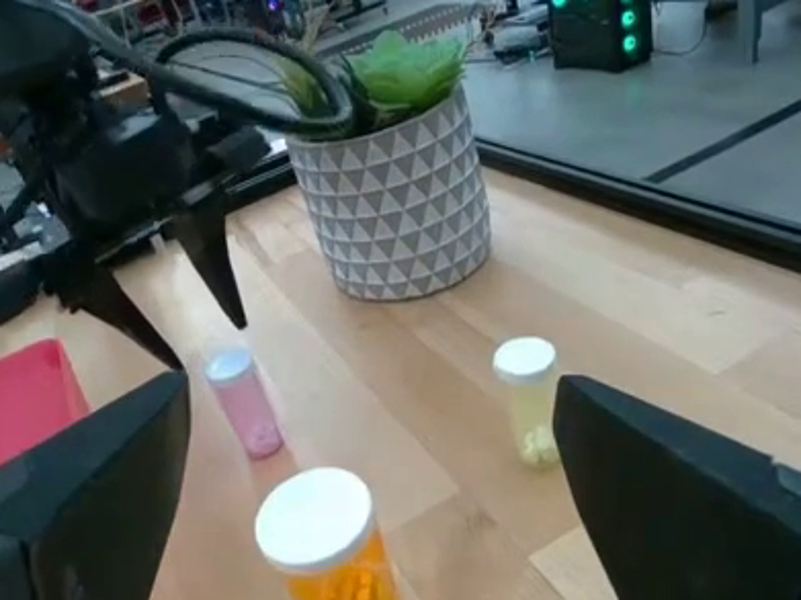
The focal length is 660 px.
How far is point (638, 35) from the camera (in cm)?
367.2
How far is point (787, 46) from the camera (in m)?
3.401
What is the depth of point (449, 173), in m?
0.453
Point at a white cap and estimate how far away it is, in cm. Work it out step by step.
Pixel: (314, 521)
Edge pixels: (260, 548), (370, 493)
Size in pixels = √((370 - 260)² + (548 - 493)²) = 123 px
Actual size ≈ 4.5 cm
Depth = focal length × actual size / size in pixels = 660 × 4.5 / 123 = 24.1 cm
